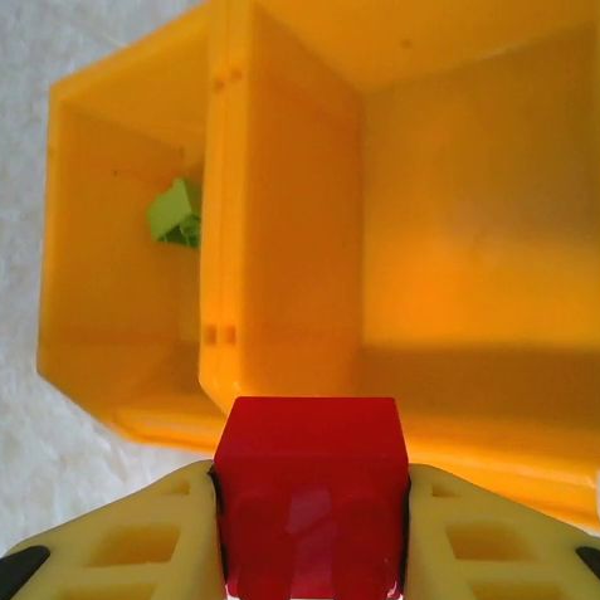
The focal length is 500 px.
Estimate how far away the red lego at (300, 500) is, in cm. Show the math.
Actual size ≈ 3.0 cm
Edges: (218, 500), (405, 500)
Size in the image = 405 − 218 = 187 px
Distance = focal length × actual size ÷ size in the image = 500 × 3.0 ÷ 187 = 8.0 cm
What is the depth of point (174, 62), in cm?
20.6
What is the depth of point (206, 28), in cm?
18.1
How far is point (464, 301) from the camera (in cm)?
19.5
